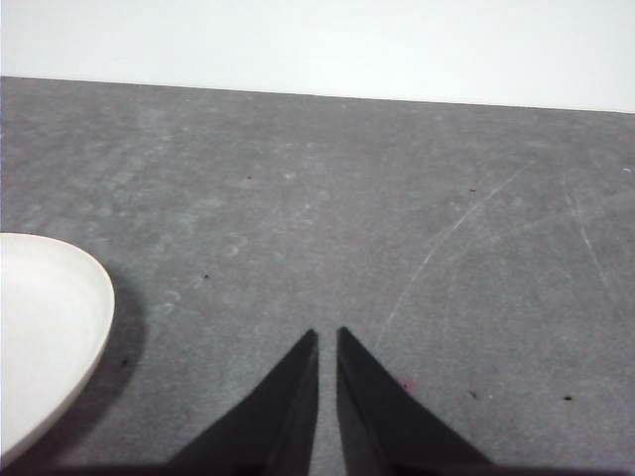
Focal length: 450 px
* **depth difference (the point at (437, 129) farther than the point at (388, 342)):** 32.2 cm
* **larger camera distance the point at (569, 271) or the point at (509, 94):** the point at (509, 94)
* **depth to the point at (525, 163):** 52.0 cm
